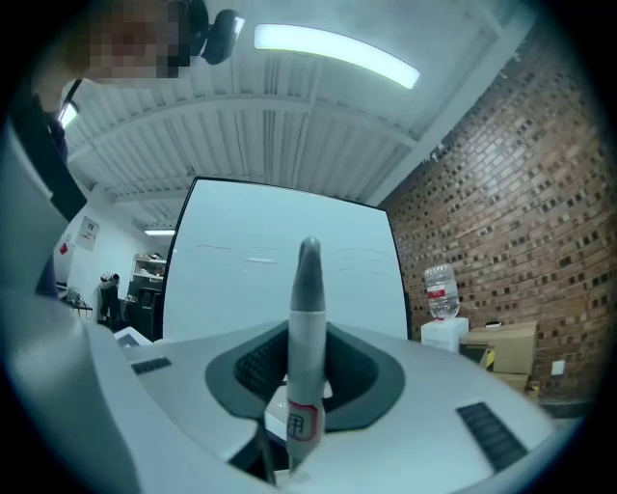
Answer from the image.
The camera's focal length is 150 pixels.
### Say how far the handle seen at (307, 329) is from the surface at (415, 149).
2.16 metres.

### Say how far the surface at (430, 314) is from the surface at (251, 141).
2.79 metres.

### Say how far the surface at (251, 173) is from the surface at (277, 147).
0.62 metres.

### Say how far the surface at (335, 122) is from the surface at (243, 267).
1.74 metres.

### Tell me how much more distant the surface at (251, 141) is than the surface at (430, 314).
0.37 metres.

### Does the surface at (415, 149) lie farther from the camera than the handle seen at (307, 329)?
Yes.

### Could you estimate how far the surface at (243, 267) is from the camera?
0.53 metres.

